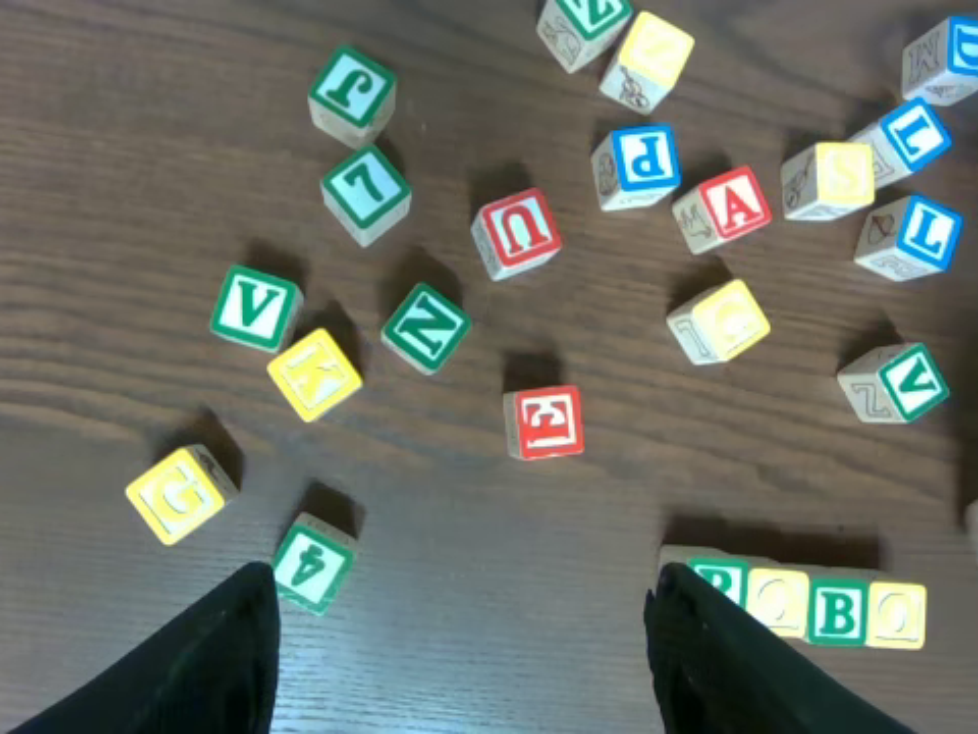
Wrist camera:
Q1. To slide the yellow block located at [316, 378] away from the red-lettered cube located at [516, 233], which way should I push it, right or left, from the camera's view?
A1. left

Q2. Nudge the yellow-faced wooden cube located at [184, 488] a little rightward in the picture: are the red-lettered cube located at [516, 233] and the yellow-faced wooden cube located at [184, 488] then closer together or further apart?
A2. closer together

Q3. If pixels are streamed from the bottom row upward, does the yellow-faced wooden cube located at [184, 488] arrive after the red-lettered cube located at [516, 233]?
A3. no

